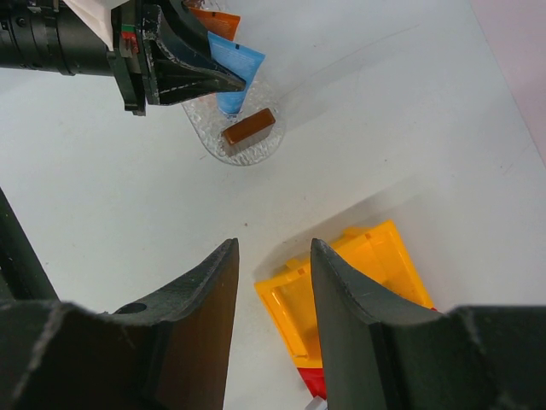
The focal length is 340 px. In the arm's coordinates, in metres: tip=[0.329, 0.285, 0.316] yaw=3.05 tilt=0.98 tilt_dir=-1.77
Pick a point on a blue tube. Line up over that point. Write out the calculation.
Blue tube: at (240, 59)
Spot straight below the gripper: (241, 238)
Gap right in the picture: about -0.010 m
Gap up in the picture: about 0.144 m
Picture right, in the arm's axes = (cos(yaw), sin(yaw)) = (cos(3.05), sin(3.05)) = (-0.996, 0.091)
Picture up, in the arm's axes = (-sin(yaw), cos(yaw)) = (-0.091, -0.996)
Move = gap right * picture right + gap up * picture up = -0.010 * (-0.996, 0.091) + 0.144 * (-0.091, -0.996) = (-0.003, -0.144) m
Target = tip + move = (0.329, 0.285) + (-0.003, -0.144) = (0.326, 0.141) m
Distance to move = sqrt((-0.003)^2 + (-0.144)^2) = 0.144 m
Lined up already (within 0.02 m)? 0.144 >= 0.02, so no
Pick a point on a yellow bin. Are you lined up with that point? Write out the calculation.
Yellow bin: at (374, 251)
Spot straight below the gripper: (241, 238)
Gap right in the picture: about 0.180 m
Gap up in the picture: about -0.019 m
Picture right, in the arm's axes = (cos(yaw), sin(yaw)) = (cos(3.05), sin(3.05)) = (-0.996, 0.091)
Picture up, in the arm's axes = (-sin(yaw), cos(yaw)) = (-0.091, -0.996)
Move = gap right * picture right + gap up * picture up = 0.180 * (-0.996, 0.091) + (-0.019) * (-0.091, -0.996) = (-0.178, 0.035) m
Target = tip + move = (0.329, 0.285) + (-0.178, 0.035) = (0.151, 0.320) m
Distance to move = sqrt((-0.178)^2 + 0.035^2) = 0.181 m
Lined up (within 0.02 m)? 0.181 >= 0.02, so no
